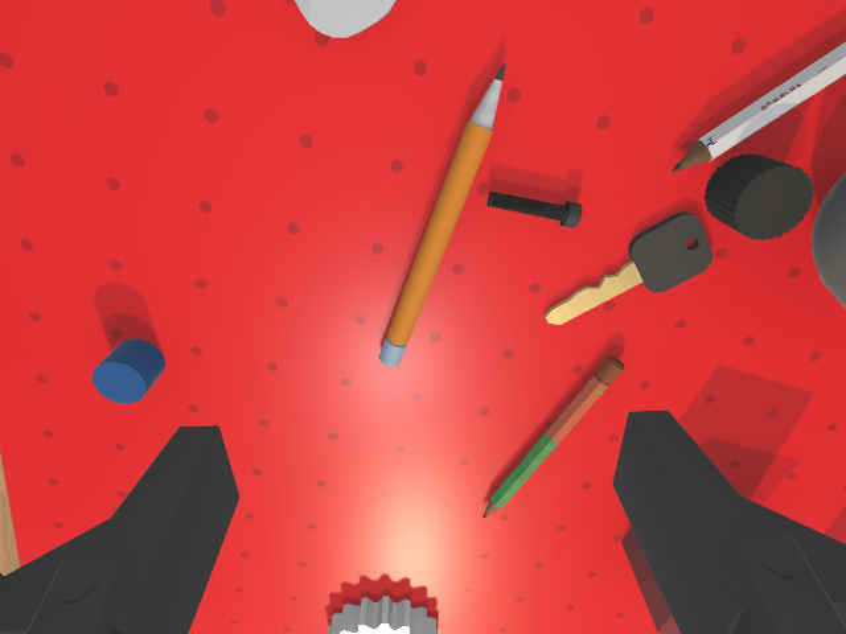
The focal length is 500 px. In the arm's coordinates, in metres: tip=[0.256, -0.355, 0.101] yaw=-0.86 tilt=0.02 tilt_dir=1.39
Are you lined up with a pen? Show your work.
Pen: at (442, 222)
Going straight down, the gripper lands at: (422, 261)
Offset right in the image ≈ 0.005 m
Offset up in the image ≈ 0.012 m
Image right, in the arm's axes = (cos(yaw), sin(yaw)) = (cos(-0.86), sin(-0.86)) = (0.652, -0.758)
Image up, in the arm's axes = (-sin(yaw), cos(yaw)) = (0.758, 0.652)
Move = offset right · image right + offset up · image up = 0.005 · (0.652, -0.758) + 0.012 · (0.758, 0.652) = (0.012, 0.004) m
New position = tip + move = (0.256, -0.355) + (0.012, 0.004) = (0.268, -0.351) m
Length of the move = √(0.012² + 0.004²) = 0.013 m
Lined up (within 0.02 m)? 0.013 < 0.02, so yes
